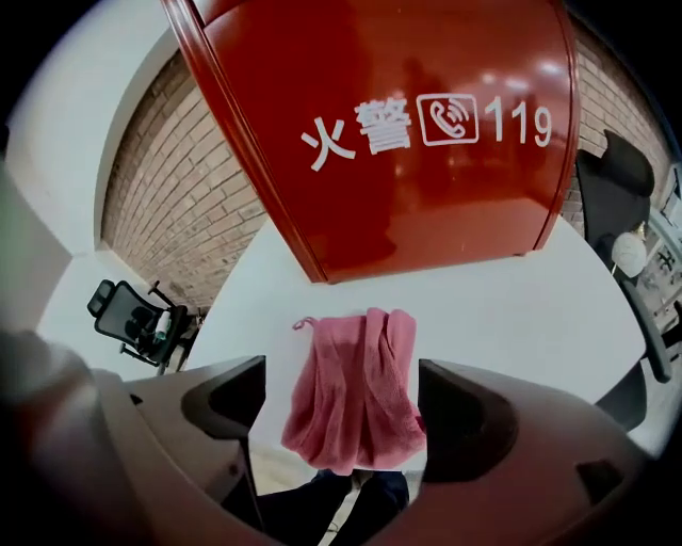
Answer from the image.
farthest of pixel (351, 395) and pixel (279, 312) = pixel (279, 312)
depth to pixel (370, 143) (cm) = 9.1
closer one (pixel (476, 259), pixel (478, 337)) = pixel (478, 337)
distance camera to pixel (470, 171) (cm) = 9.2
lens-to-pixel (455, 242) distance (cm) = 14.7
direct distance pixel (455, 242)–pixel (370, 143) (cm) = 13.0
